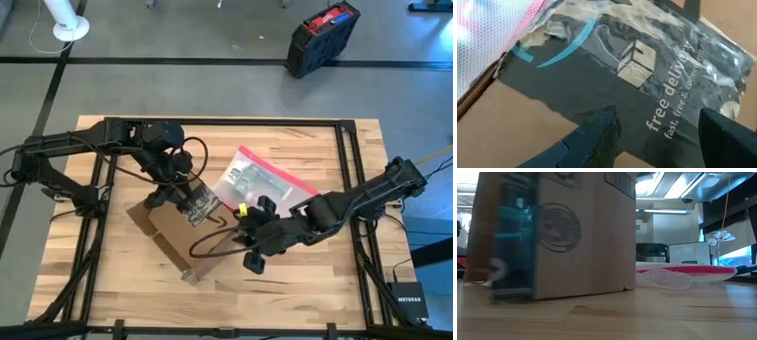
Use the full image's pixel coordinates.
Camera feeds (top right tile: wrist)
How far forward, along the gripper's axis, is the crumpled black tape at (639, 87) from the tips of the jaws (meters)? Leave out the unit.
0.015

